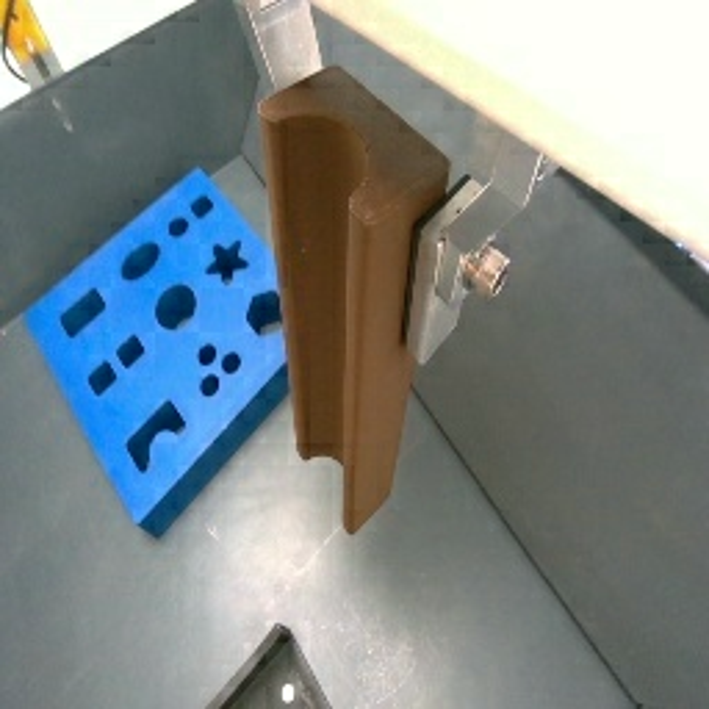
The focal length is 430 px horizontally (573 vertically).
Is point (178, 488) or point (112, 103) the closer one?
point (178, 488)

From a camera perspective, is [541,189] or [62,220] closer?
[541,189]

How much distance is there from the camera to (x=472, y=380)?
42.5 centimetres

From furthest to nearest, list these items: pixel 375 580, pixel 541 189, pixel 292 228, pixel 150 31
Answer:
pixel 150 31, pixel 375 580, pixel 541 189, pixel 292 228

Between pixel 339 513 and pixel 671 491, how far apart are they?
279 mm

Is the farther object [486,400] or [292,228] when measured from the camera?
[486,400]

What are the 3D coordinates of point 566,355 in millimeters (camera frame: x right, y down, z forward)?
(190, 1, 372)

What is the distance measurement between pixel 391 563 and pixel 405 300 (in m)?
0.328

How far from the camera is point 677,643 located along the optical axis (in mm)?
339

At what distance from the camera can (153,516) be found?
0.390 m

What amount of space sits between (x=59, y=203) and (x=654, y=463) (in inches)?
24.53

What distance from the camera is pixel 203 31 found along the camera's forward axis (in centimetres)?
50.3

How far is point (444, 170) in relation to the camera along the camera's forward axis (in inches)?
4.16

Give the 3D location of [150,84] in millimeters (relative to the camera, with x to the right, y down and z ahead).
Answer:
(-226, -234, 495)

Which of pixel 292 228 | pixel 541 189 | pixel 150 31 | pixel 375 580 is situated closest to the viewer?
pixel 292 228

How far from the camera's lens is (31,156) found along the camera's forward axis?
1.491 ft

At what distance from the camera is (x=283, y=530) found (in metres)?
0.422

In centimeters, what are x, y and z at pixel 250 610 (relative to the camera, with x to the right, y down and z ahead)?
(-8.8, 17.7, 39.6)

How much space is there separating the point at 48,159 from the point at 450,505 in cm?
50.7

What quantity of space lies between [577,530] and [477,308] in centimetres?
17.2

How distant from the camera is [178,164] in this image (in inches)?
21.84

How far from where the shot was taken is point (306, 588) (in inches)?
15.85

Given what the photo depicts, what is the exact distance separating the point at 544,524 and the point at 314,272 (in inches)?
13.37
